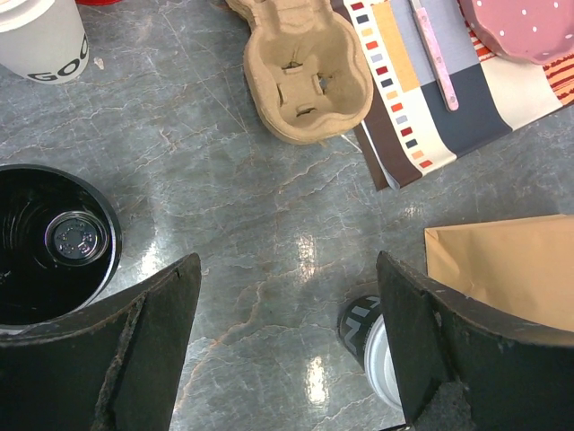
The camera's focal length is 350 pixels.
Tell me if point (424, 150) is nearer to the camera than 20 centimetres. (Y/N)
N
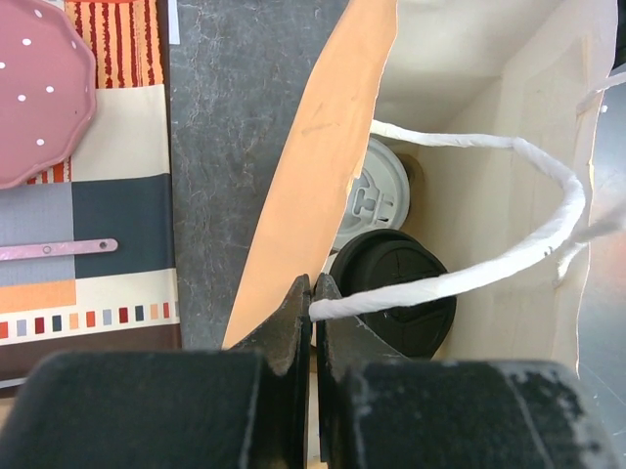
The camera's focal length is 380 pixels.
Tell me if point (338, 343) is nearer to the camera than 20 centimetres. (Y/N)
Y
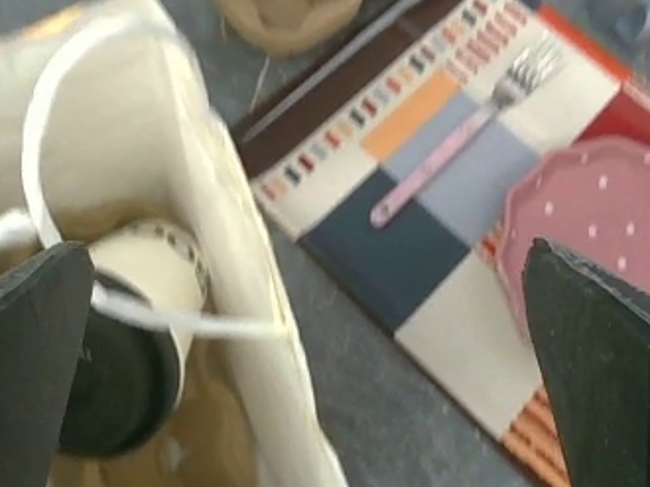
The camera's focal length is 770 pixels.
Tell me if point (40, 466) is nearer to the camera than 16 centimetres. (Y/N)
Y
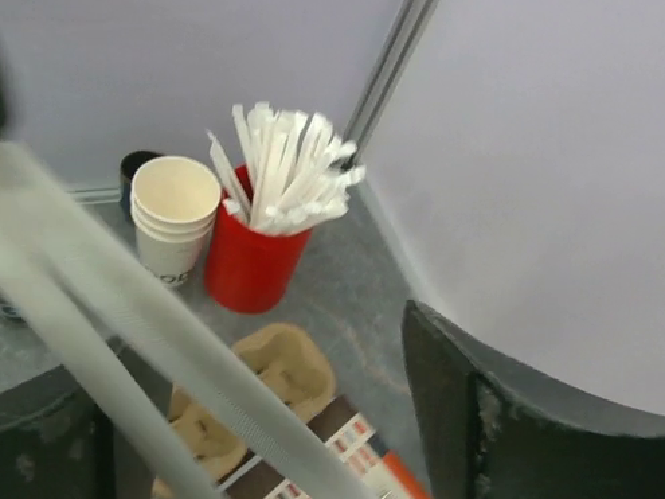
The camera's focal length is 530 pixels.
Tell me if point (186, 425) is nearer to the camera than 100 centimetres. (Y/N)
Y
